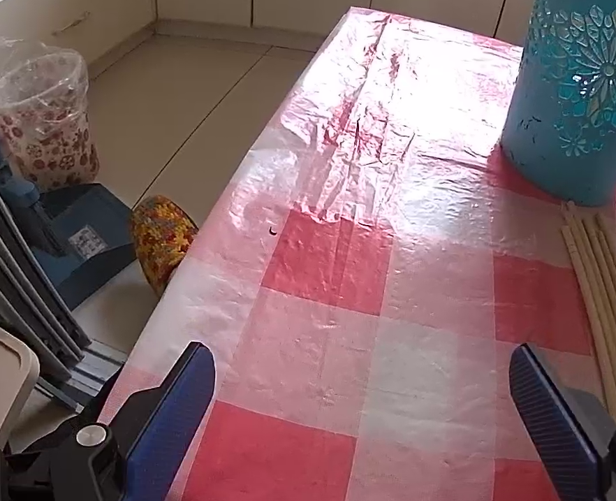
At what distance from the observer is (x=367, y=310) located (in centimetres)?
18.9

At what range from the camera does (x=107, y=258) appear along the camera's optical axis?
685mm

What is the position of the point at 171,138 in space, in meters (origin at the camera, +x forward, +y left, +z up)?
(0.977, 0.334, 0.264)

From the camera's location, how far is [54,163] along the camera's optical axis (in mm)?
749

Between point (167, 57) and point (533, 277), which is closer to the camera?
point (533, 277)

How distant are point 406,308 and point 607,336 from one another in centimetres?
11.1

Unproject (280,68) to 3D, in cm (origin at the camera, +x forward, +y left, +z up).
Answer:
(120.8, 9.2, 54.1)

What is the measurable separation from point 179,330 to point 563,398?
0.142 meters

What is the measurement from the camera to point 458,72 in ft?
1.156

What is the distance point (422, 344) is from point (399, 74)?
0.247 m

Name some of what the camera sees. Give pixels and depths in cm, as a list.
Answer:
- blue dustpan (82, 239): 75.1 cm
- basket (606, 86): 18.1 cm
- chopsticks (606, 282): 20.3 cm
- bag-lined bin (40, 114): 65.4 cm

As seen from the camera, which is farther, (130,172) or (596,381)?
(130,172)

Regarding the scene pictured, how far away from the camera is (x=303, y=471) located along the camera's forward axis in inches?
5.48

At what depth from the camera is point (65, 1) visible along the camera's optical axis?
2.848 feet

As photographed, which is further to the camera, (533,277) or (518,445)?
(533,277)

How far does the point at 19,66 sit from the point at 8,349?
77.5 cm

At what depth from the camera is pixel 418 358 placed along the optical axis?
0.174 m

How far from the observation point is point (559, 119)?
0.716 feet
